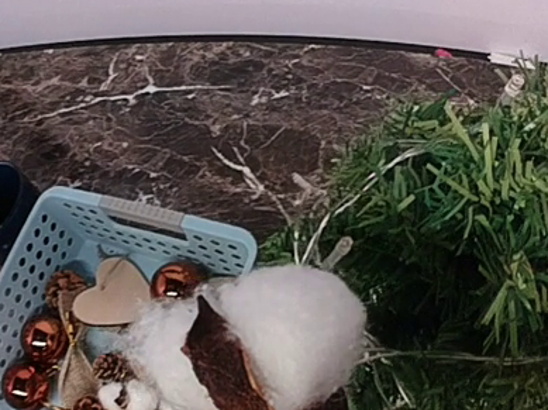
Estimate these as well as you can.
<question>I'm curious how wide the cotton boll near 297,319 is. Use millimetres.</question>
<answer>The cotton boll near 297,319: about 25 millimeters.</answer>
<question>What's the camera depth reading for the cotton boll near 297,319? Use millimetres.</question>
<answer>Estimated at 93 millimeters.</answer>
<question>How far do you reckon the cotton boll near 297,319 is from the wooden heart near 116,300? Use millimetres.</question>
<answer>I'd say 352 millimeters.</answer>
